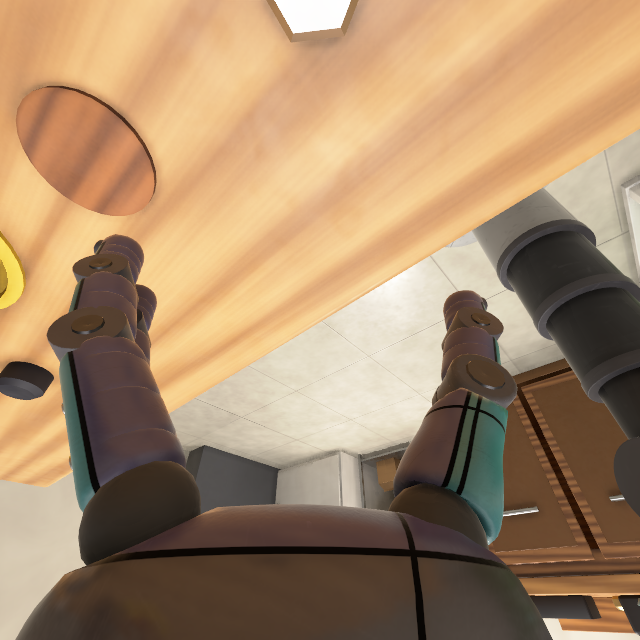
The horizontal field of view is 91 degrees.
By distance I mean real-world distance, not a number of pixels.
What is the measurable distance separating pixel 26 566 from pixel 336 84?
9.718ft

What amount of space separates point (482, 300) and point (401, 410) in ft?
7.813

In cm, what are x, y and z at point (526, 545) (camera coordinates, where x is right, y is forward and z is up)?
(99.1, 149.3, -108.2)

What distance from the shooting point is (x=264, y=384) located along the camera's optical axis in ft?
6.688

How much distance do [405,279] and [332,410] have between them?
1.296 metres

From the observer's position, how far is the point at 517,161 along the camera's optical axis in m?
0.200

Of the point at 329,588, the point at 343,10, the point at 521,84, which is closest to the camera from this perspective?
the point at 329,588

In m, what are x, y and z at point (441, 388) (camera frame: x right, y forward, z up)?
(0.028, 0.071, -0.016)

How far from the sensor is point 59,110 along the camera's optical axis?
0.175 m

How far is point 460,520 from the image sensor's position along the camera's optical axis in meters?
0.043

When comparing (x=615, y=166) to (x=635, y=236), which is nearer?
(x=615, y=166)

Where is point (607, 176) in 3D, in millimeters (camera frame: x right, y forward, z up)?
(965, 1044, 482)

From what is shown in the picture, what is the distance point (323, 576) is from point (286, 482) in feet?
11.399

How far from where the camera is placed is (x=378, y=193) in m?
0.216

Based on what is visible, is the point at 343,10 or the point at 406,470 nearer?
the point at 406,470

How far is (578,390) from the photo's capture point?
166.1 cm

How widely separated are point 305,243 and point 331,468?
2.926 meters

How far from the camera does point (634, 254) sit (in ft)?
4.160

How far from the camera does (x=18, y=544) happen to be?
74.87 inches

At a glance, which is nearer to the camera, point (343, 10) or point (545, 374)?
point (343, 10)

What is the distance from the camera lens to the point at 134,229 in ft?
0.778

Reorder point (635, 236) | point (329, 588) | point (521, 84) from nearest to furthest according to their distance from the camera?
point (329, 588), point (521, 84), point (635, 236)

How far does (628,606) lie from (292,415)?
193.6cm
